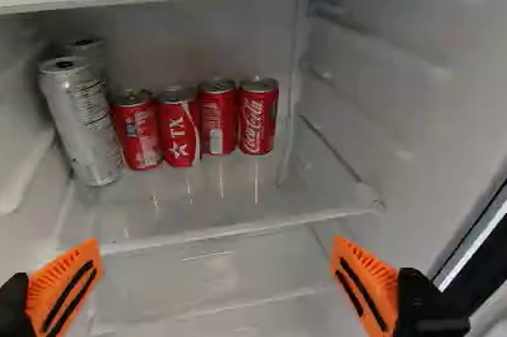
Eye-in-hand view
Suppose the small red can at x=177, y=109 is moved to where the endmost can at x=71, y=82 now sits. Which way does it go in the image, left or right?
Left.
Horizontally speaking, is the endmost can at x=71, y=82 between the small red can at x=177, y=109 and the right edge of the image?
No.
